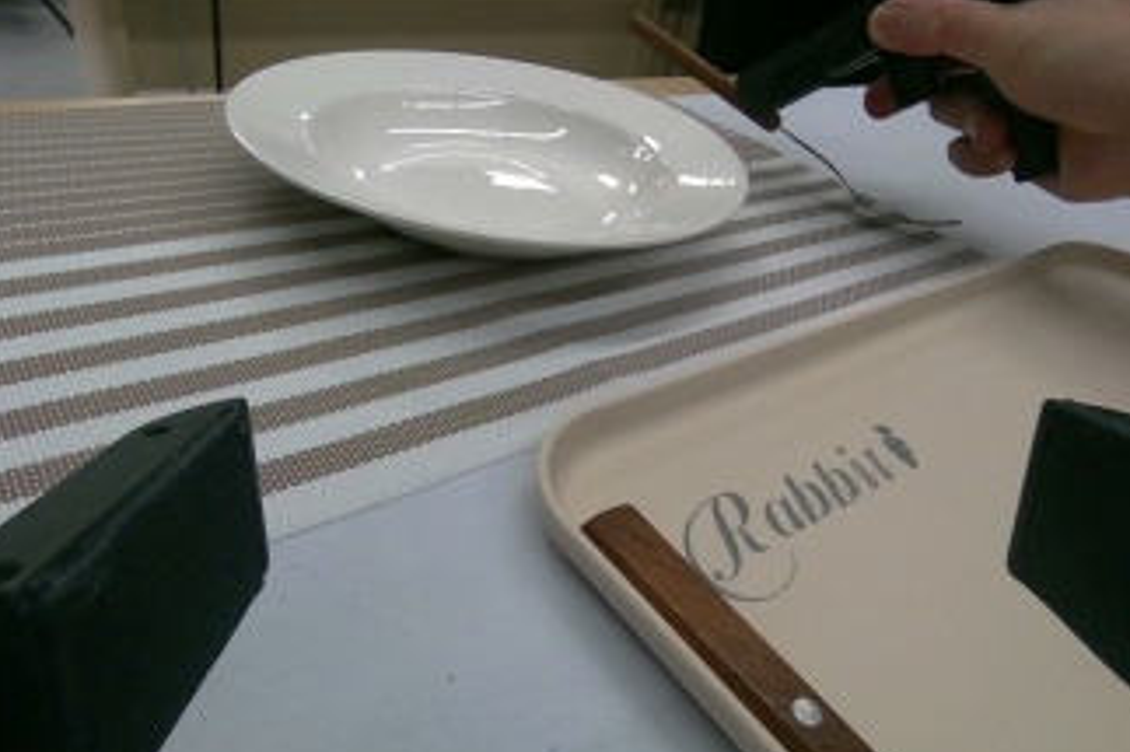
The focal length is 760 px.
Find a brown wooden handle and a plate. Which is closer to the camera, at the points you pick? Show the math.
Brown wooden handle: pixel (788, 708), depth ≈ 14.7 cm
Plate: pixel (516, 159), depth ≈ 36.7 cm
Compare the depths: 14.7 < 36.7
Answer: brown wooden handle
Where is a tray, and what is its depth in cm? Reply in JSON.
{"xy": [872, 417], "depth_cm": 25.0}
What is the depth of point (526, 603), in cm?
17.2
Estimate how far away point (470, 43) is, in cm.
164.4
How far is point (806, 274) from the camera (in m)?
0.34
